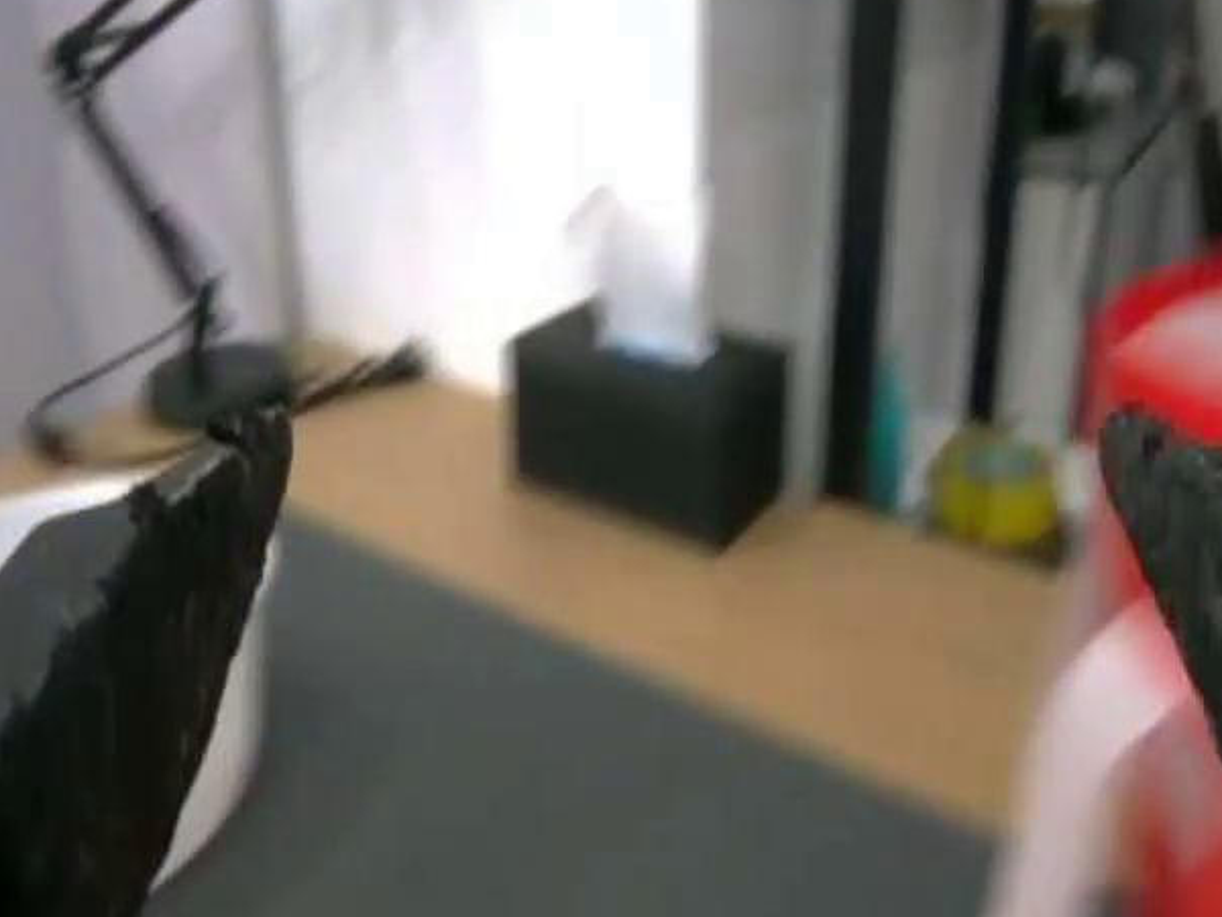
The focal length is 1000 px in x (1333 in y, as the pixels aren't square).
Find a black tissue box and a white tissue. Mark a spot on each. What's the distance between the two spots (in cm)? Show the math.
Black tissue box: pixel (675, 447), depth ≈ 74.3 cm
White tissue: pixel (648, 247), depth ≈ 76.5 cm
Gap in the image plane ≈ 11.7 cm
Depth gap = 76.5 − 74.3 = 2.2 cm
Straight-line distance = √(gap in the image plane² + depth gap²) = √(11.7² + 2.2²) = 11.9 cm
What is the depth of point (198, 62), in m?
1.07
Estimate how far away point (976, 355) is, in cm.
139.7
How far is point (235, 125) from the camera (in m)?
1.07
